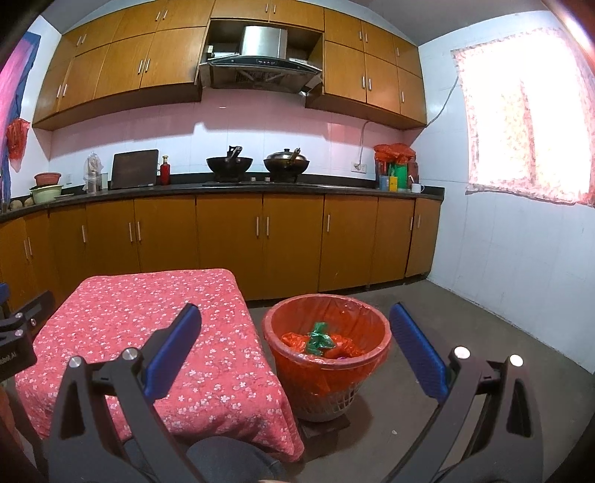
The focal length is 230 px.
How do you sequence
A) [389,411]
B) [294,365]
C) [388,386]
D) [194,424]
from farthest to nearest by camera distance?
[388,386] → [389,411] → [294,365] → [194,424]

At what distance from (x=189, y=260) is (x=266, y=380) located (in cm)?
107.0

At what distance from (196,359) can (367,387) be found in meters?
0.772

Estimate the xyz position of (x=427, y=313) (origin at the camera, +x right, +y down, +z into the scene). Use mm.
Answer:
(903, 488, 1335)

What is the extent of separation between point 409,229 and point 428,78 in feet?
5.191

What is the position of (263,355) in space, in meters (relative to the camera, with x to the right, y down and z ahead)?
(-0.059, 0.202, 0.367)

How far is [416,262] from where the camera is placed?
1.745 m

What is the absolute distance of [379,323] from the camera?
0.487 metres

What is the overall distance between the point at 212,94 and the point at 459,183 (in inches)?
84.54

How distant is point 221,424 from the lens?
232 millimetres

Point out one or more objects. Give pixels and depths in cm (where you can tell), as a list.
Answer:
- red liner (327,357)
- green wrapper (318,336): 48.3 cm
- white tiled wall (521,253)

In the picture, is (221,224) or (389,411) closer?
(389,411)

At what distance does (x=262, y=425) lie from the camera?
9.91 inches

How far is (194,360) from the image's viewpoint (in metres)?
0.323

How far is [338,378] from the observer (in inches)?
13.82

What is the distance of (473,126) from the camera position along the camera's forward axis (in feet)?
4.082

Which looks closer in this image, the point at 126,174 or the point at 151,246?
the point at 151,246

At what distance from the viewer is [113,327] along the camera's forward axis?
353mm
